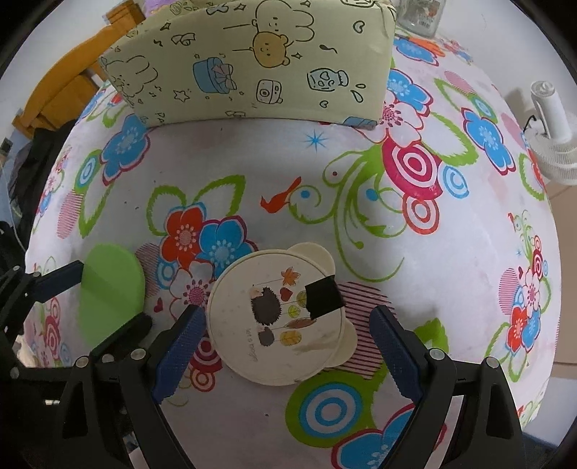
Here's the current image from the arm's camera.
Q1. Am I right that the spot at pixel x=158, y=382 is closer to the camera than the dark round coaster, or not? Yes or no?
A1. This photo doesn't show any dark round coaster.

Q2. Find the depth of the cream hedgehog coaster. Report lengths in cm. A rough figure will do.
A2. 11 centimetres from the camera.

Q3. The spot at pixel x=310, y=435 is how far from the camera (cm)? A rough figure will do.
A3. 10 centimetres, roughly.

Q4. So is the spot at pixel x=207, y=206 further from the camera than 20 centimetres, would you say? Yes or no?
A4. No

